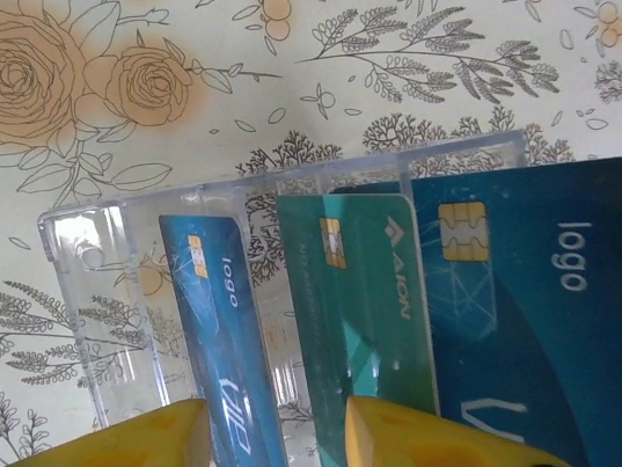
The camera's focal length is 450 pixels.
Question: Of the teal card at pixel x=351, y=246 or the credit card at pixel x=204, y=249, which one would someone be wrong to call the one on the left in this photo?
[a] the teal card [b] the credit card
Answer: a

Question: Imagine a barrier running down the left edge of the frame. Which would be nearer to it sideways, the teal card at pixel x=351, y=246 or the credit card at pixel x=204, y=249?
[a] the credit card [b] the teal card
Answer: a

